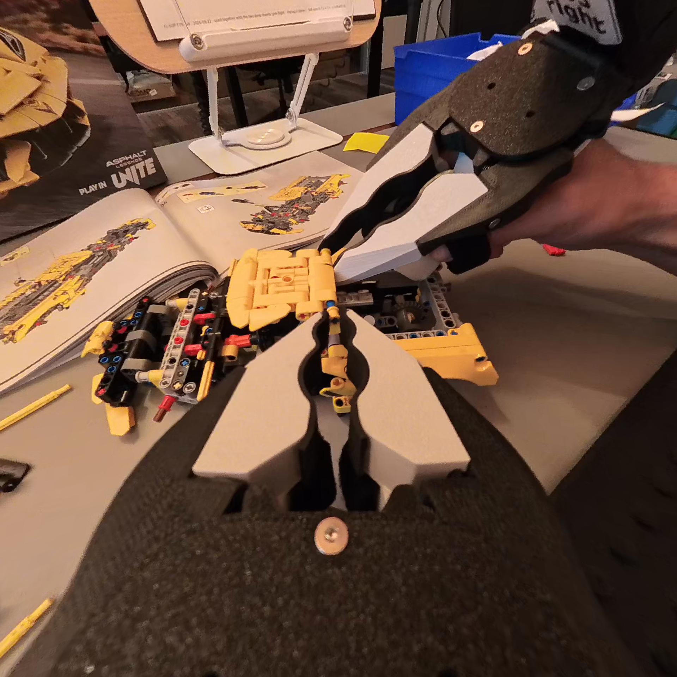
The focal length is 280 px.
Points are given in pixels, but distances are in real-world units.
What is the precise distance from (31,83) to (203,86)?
5.638 ft

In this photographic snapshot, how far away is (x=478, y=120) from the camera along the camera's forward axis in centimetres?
14.3

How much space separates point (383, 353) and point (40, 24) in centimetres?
44.2

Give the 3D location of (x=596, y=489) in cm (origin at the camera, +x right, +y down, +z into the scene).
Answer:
(12.9, 7.5, 14.2)

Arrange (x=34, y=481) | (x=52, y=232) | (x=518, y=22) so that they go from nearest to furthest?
(x=34, y=481)
(x=52, y=232)
(x=518, y=22)

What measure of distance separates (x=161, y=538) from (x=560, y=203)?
0.21m

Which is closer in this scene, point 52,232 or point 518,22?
point 52,232

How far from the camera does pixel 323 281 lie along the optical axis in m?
0.17

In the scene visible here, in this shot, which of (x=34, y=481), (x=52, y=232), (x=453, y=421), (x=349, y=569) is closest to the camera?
(x=349, y=569)

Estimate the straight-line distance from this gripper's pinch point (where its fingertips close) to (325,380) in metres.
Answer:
0.04

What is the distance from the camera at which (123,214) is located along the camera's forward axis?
304mm

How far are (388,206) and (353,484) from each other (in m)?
0.17

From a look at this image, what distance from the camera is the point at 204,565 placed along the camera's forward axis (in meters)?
0.05

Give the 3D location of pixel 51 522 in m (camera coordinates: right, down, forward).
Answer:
(-0.154, 0.098, 0.152)

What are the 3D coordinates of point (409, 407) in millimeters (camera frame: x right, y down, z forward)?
(20, 19, 80)

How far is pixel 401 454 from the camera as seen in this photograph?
67 millimetres

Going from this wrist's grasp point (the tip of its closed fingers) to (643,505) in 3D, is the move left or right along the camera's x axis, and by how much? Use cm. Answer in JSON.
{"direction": "right", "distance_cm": 14.4}

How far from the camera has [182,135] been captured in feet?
7.91

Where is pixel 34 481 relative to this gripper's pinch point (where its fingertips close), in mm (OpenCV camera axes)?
(-176, 97, 12)

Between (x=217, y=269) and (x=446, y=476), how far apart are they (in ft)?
0.86

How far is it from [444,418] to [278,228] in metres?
0.29

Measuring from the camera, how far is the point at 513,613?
41 mm

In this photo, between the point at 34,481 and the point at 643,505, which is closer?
the point at 643,505

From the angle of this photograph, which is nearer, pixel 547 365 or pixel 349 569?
pixel 349 569

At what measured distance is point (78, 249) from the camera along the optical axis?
28.1 cm

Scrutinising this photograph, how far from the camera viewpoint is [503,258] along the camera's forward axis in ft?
0.91

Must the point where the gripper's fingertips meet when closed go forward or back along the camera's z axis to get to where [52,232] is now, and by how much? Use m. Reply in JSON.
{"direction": "forward", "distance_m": 0.147}
